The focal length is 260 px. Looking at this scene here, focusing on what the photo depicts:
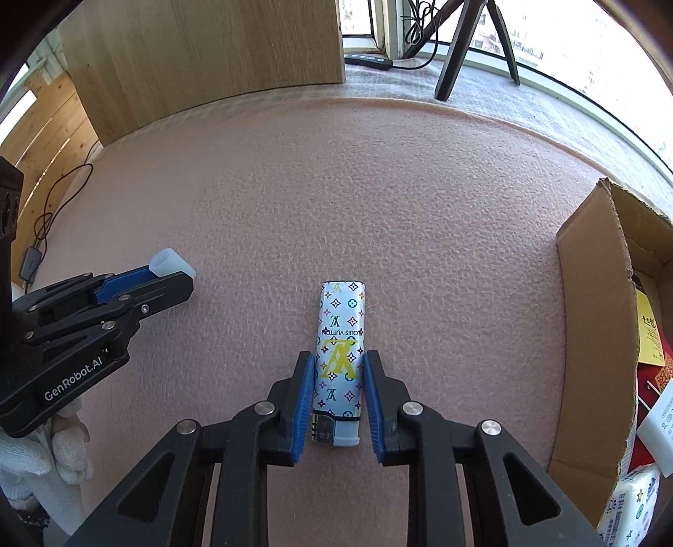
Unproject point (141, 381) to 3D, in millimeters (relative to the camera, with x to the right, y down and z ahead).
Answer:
(-139, 63, 138)

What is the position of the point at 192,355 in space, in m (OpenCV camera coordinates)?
(-0.090, 0.039, 0.140)

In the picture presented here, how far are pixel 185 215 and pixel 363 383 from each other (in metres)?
0.187

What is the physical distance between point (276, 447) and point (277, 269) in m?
0.106

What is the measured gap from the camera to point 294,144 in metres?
0.192

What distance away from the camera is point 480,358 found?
119mm

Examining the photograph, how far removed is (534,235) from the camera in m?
0.138

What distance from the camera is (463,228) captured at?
14.6cm

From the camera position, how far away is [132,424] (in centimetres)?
12.8

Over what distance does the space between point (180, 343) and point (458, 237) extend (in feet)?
0.616

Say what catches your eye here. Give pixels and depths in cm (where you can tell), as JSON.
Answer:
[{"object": "open cardboard box", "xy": [589, 316]}, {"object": "patterned white lighter", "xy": [341, 320], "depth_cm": 12.4}, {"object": "cap", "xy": [170, 261], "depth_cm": 13.8}]

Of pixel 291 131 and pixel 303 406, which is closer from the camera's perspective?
pixel 303 406

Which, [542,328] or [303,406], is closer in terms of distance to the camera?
[303,406]

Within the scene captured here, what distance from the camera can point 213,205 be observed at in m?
0.180

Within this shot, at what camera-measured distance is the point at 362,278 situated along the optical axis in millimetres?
143

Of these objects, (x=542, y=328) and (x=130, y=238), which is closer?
(x=542, y=328)

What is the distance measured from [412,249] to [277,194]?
3.99 inches

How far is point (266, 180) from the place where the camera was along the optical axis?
180 mm
